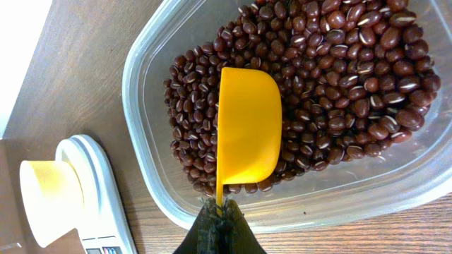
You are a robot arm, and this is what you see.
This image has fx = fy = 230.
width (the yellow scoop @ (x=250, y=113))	30 mm.
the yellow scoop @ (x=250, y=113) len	54 mm.
